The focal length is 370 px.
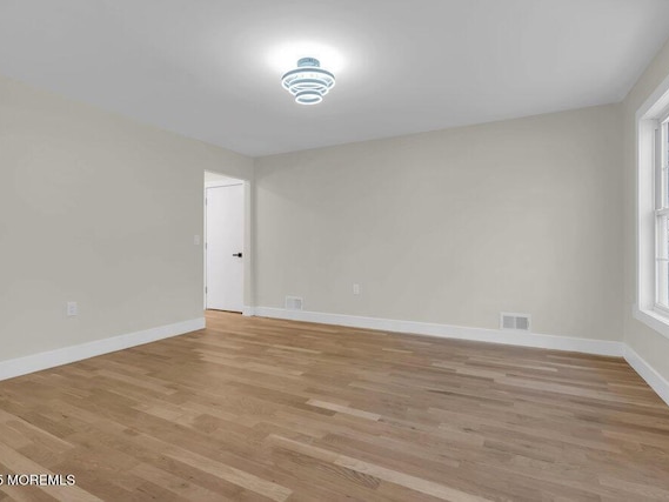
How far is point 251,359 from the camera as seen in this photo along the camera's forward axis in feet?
11.4

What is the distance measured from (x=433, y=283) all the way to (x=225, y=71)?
311cm

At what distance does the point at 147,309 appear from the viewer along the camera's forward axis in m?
4.14

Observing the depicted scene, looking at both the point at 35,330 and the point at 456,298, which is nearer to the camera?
the point at 35,330

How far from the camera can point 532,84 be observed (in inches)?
124

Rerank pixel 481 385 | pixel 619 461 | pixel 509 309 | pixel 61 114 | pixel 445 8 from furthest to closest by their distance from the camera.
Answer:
1. pixel 509 309
2. pixel 61 114
3. pixel 481 385
4. pixel 445 8
5. pixel 619 461

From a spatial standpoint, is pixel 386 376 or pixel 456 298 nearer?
pixel 386 376

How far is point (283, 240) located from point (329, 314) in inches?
50.5

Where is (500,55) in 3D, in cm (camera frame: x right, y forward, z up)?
(119, 268, 141)

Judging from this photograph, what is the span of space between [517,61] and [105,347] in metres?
4.44

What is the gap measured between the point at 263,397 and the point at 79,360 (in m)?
2.08

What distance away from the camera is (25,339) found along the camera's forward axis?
3.11m

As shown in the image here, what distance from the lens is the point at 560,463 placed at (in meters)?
1.79

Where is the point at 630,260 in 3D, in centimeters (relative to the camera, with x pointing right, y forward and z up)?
(269, 337, -9)

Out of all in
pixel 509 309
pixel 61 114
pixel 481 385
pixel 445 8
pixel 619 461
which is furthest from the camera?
pixel 509 309

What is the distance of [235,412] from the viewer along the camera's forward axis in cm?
235

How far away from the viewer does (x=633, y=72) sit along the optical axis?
2946 millimetres

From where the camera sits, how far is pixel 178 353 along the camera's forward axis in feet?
12.1

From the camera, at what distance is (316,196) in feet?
17.1

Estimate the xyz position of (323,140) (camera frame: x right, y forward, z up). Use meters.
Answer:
(-0.14, 4.86, 1.45)

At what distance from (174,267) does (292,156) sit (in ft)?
7.38

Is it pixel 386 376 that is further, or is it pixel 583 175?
pixel 583 175

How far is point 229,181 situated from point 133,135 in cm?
215
